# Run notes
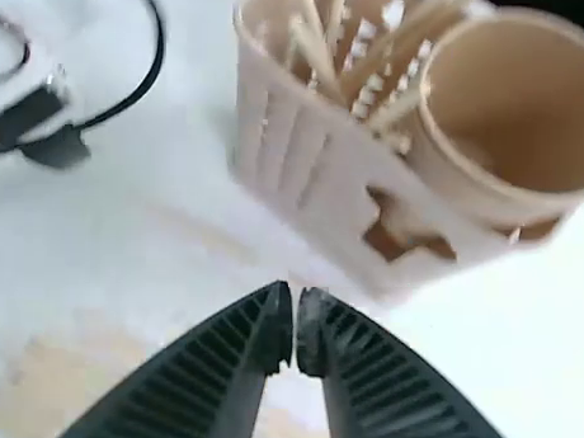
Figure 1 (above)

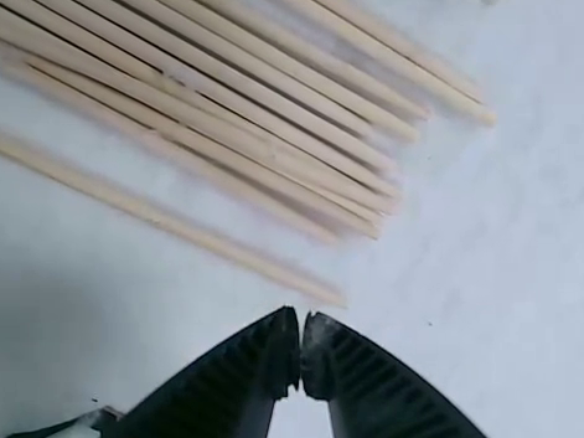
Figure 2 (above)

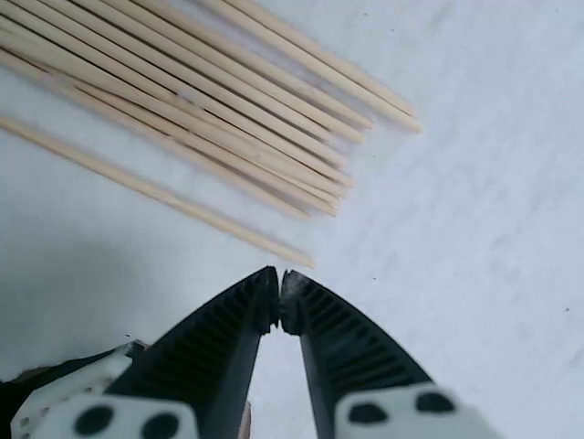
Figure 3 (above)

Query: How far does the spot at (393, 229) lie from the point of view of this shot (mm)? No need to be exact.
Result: About 224 mm from the camera.
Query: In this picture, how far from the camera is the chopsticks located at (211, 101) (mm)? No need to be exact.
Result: Roughly 196 mm.
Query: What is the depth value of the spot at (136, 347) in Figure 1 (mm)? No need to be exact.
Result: It's about 332 mm away.
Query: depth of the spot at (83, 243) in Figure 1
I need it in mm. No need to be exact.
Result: That's 341 mm.
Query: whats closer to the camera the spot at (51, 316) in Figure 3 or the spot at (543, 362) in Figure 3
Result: I'd say the spot at (51, 316) in Figure 3.
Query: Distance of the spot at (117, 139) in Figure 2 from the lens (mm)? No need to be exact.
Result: The spot at (117, 139) in Figure 2 sits about 200 mm away.
